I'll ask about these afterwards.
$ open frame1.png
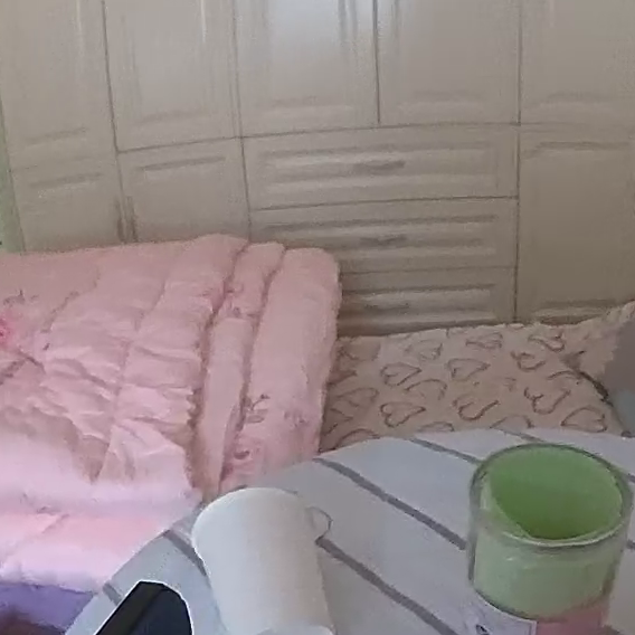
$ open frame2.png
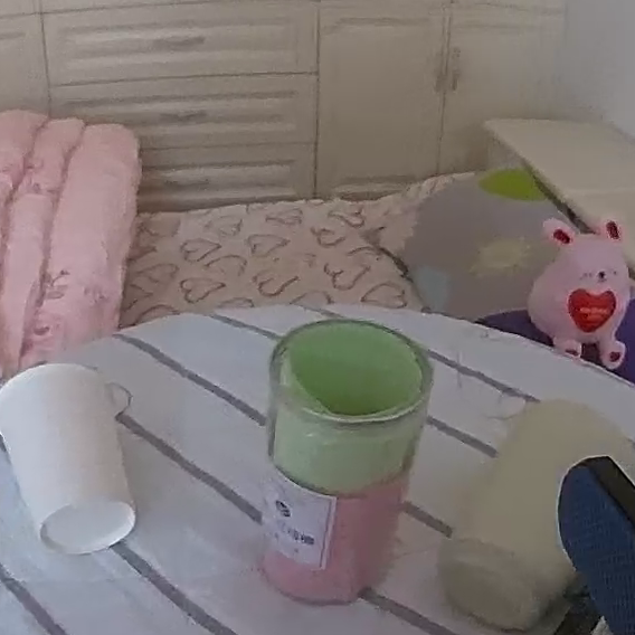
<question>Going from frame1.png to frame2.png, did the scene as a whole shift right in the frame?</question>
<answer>no</answer>
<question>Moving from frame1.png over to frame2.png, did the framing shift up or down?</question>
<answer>down</answer>
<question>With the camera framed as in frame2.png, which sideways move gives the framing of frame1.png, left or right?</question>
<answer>left</answer>
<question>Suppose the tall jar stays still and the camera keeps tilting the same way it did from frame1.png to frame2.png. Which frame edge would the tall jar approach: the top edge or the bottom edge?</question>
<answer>the top edge</answer>
